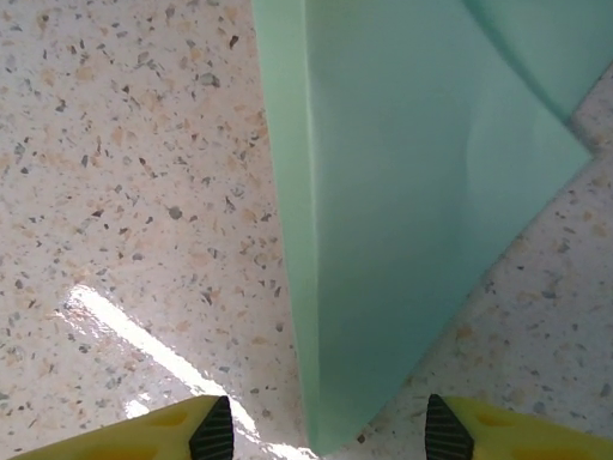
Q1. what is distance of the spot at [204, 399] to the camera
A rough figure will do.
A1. roughly 9 centimeters

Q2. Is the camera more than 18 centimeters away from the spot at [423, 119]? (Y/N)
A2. N

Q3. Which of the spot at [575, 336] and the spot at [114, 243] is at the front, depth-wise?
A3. the spot at [575, 336]

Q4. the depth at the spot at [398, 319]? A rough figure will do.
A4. roughly 12 centimeters

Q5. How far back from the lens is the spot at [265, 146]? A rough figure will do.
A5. roughly 12 centimeters

